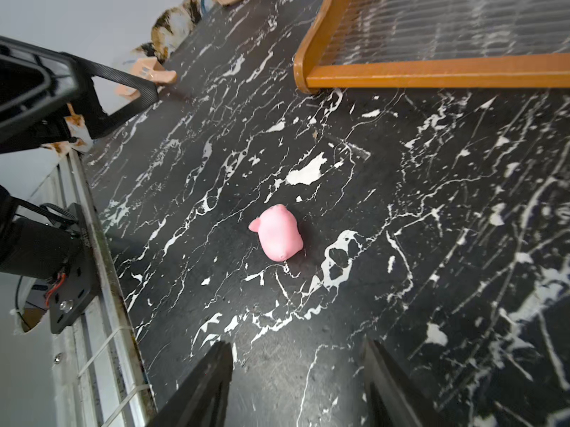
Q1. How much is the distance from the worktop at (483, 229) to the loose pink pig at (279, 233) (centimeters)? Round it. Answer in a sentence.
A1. The worktop at (483, 229) and the loose pink pig at (279, 233) are 13 cm apart.

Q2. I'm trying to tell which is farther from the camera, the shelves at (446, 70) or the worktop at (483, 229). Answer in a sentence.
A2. Of the shelves at (446, 70) and the worktop at (483, 229), the one farther from the camera is the shelves.

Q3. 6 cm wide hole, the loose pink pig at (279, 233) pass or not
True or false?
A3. True.

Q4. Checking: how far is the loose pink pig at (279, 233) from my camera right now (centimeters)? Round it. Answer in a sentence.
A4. The distance between the lens and the loose pink pig at (279, 233) is 18 cm.

